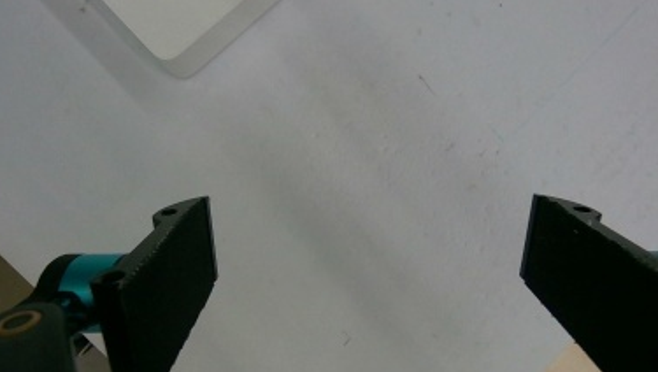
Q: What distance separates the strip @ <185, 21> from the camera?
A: Approximately 18.4cm
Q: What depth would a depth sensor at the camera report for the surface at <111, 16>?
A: Approximately 20.8cm
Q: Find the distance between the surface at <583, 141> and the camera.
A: Approximately 23.7cm
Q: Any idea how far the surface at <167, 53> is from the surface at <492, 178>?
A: Approximately 19.1cm
